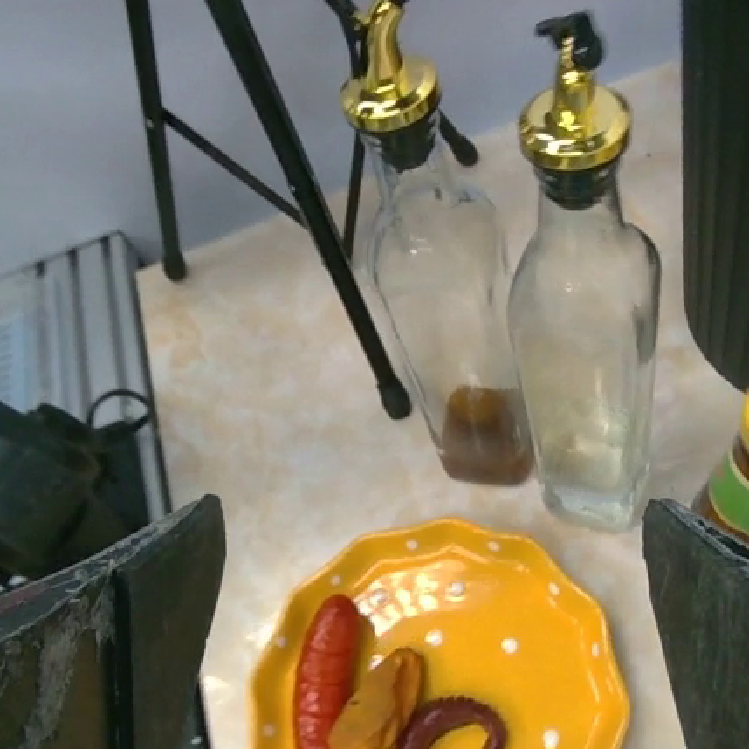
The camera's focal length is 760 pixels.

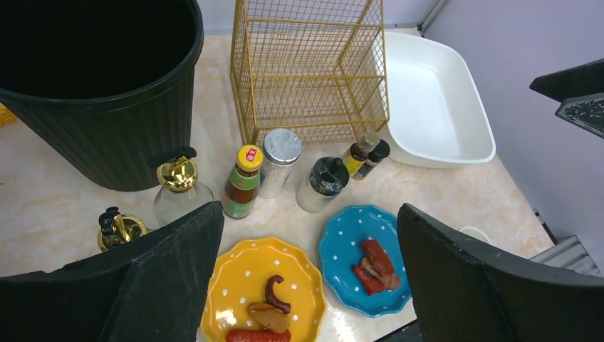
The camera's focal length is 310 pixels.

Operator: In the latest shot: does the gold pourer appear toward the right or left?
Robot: Left.
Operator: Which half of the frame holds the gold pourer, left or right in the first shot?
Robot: Right.
